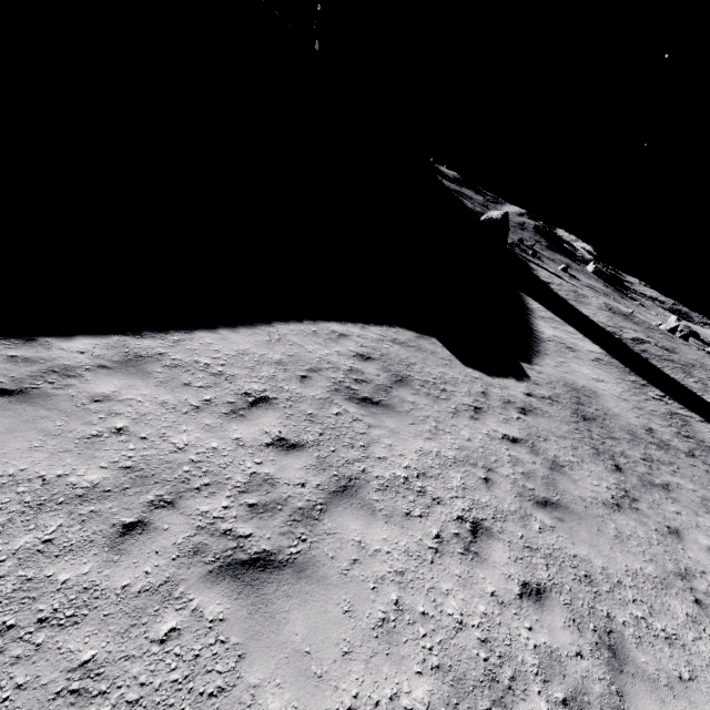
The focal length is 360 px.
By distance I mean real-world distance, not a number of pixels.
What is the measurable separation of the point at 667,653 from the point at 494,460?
11.6ft

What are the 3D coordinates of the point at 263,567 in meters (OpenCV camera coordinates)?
(-1.01, 2.34, 3.91)

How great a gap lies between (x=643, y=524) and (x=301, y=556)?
809 cm

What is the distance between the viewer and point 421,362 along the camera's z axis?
416 inches

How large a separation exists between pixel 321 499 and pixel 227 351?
147 inches

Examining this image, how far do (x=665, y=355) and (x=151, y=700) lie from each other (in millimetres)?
33779

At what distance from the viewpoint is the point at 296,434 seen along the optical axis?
19.4 ft

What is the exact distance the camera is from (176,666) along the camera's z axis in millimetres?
3000

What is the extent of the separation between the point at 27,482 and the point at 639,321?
43393 mm

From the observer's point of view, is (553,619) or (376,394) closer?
(553,619)

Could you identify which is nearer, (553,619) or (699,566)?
(553,619)

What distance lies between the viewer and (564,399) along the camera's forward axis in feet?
43.1

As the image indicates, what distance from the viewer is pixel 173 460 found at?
4.62 meters

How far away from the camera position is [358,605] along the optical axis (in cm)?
395

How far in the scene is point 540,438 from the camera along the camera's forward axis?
947 centimetres

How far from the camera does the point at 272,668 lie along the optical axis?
3211mm

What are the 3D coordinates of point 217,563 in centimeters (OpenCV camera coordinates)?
(-146, 221, 378)

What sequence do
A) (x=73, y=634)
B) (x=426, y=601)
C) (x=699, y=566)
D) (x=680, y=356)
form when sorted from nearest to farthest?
(x=73, y=634), (x=426, y=601), (x=699, y=566), (x=680, y=356)

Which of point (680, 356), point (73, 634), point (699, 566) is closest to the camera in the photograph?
point (73, 634)

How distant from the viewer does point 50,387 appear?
16.1 feet

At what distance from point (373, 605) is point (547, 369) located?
14.4m

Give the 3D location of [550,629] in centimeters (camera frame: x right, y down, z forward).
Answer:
(255, 358, 463)

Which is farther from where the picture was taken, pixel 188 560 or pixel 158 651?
pixel 188 560
